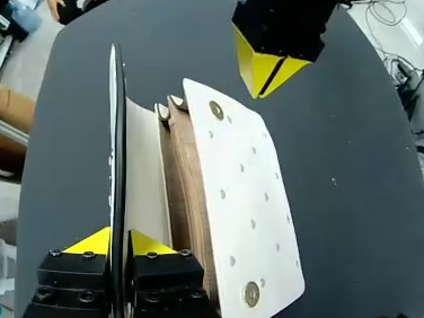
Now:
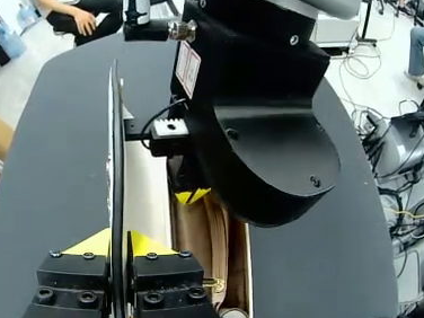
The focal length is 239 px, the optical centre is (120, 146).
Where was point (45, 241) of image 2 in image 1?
[74, 220]
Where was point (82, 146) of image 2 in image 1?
[103, 115]
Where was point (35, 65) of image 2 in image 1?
[54, 35]
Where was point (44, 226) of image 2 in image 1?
[72, 203]
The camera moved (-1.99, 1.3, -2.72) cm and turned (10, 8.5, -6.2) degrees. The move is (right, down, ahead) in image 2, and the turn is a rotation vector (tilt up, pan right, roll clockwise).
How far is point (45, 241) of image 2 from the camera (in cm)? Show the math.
Match in image 1: (74, 220)
Lens distortion: too large to triangulate
Depth ≈ 35.7 cm
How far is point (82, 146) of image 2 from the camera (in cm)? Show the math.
Match in image 1: (103, 115)
Lens distortion: small
With the camera's turn undone = (103, 115) rotated by (-10, -8.5, 6.2) degrees = (68, 153)
Disparity in x = 68 - 82 = -14 px
Pixels from centre = 68 - 120 = -52 px
Depth = (focal length * move right - pixels from centre * move ahead) / disparity = (239 * (-1.99) - (-52) * (-2.72)) / (-14) = (-475.61 - 141.44) / (-14) = -617.05 / (-14) = 44.1 cm
